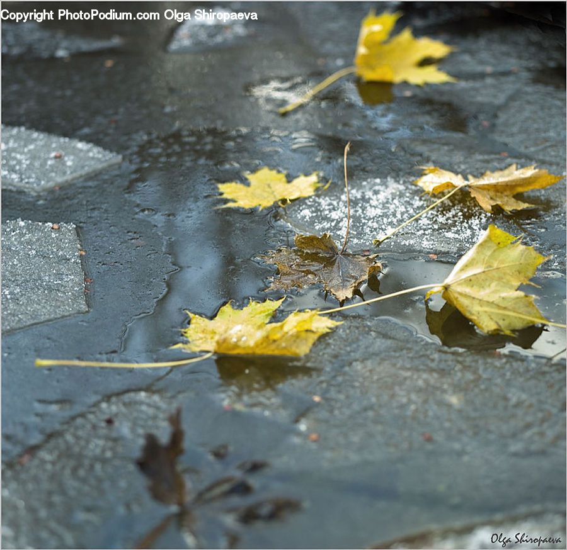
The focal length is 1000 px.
Query: Camera distance of the leaf stem near (120, 365) in mm? Number only.
Result: 596
Query: Give your best guess for how wide the leaf stem near (120, 365) is. Use mm. Number only.
Result: 2
Query: What is the distance between the leaf stem near (120, 365) and the wet maple leaf near (256, 331), measured point to point in mm? Number only.
Result: 84
Query: The leaf stem near (120, 365): how long in mm? Number only.
Result: 106
